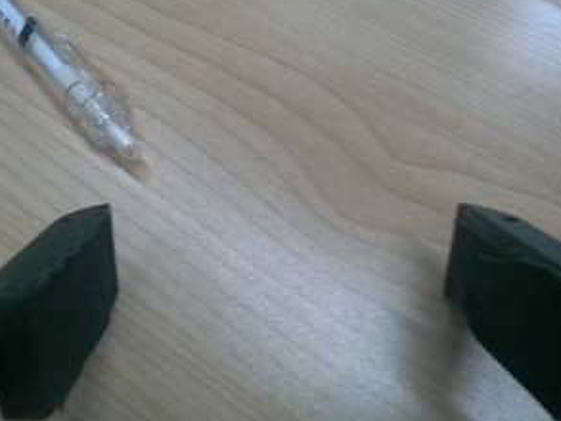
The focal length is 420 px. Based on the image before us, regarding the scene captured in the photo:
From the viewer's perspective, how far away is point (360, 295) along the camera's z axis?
10.6 cm

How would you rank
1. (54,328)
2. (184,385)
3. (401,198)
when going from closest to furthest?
(54,328) → (184,385) → (401,198)

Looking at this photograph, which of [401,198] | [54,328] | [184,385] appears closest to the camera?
[54,328]

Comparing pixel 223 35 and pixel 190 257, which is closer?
pixel 190 257

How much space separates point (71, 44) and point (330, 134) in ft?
0.308

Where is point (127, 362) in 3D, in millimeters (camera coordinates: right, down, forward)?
(-35, 35, 94)

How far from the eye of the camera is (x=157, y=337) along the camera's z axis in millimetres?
97

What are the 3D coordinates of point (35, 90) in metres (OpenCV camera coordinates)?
(-0.079, -0.039, 0.127)

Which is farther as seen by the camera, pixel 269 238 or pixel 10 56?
pixel 10 56

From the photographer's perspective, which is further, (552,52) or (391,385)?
(552,52)

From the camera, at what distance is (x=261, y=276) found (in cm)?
10.6

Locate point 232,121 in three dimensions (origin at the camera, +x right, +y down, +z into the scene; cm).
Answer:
(-1.5, -2.7, 12.6)

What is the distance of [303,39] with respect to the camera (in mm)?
144

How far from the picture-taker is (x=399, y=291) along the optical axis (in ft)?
0.350

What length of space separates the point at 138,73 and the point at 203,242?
2.53 inches

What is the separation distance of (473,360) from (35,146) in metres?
0.131

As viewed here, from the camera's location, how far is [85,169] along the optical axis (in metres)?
0.116

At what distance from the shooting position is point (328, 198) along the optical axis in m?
0.117

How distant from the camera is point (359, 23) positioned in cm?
14.9

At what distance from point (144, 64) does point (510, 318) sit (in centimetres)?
12.4

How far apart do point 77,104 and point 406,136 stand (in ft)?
0.322

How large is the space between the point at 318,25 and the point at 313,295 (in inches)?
3.79

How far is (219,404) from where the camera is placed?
92 mm
